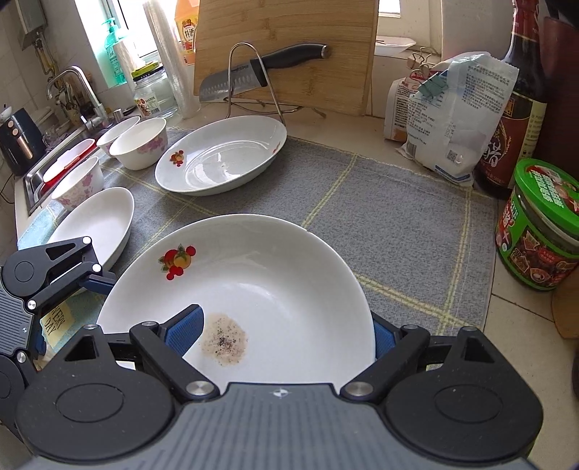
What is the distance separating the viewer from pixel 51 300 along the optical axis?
13.6cm

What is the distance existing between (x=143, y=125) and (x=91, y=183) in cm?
14.8

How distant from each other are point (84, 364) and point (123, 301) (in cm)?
11.9

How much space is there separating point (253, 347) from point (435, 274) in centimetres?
15.6

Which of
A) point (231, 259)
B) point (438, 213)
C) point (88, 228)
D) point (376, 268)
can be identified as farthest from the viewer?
point (88, 228)

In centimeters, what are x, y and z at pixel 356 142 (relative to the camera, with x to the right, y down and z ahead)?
(10.4, -14.4, 33.7)

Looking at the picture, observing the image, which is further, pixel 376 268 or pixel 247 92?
pixel 247 92

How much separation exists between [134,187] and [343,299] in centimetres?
37.8

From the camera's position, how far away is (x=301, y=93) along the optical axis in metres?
0.314

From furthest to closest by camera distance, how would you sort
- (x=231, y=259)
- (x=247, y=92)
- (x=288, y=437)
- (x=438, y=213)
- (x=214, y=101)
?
(x=214, y=101) > (x=247, y=92) > (x=438, y=213) > (x=231, y=259) > (x=288, y=437)

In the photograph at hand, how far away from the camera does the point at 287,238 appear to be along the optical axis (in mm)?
157

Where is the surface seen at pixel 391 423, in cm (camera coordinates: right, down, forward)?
(2.3, 3.5, 4.2)

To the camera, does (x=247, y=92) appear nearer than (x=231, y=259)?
No

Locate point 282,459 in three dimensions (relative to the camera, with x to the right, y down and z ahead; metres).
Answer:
(0.000, 0.036, 0.035)

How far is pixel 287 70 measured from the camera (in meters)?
0.308

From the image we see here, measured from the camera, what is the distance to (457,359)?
0.209 feet

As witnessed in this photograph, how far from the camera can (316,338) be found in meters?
0.136

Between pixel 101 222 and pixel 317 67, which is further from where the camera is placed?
pixel 101 222

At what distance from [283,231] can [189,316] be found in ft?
0.237

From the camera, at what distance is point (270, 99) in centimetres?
35.1

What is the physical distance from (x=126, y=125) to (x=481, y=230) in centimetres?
66.5

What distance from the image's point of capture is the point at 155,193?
1.139ft

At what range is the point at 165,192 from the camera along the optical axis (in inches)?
13.50
